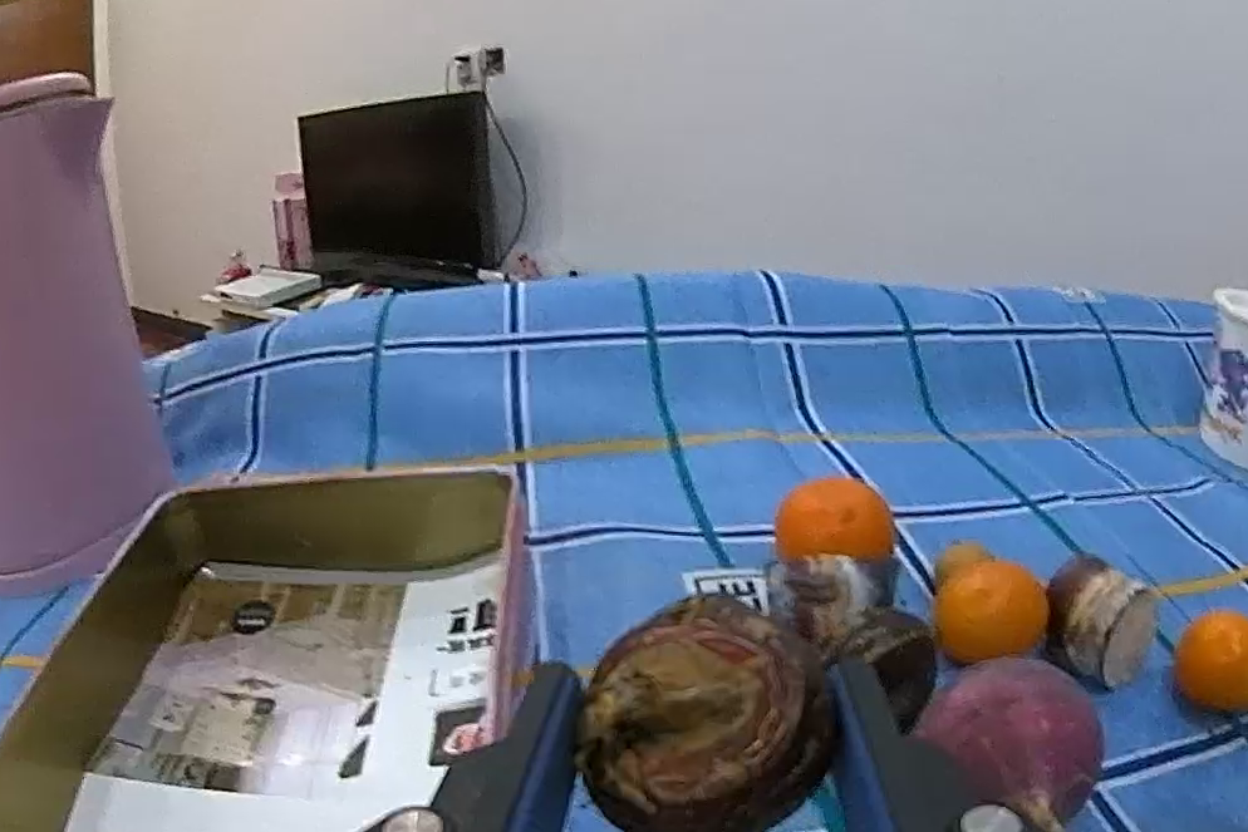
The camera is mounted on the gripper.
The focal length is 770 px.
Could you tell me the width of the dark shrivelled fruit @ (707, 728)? approx. 4 centimetres
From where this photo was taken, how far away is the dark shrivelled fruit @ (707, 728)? approx. 10 centimetres
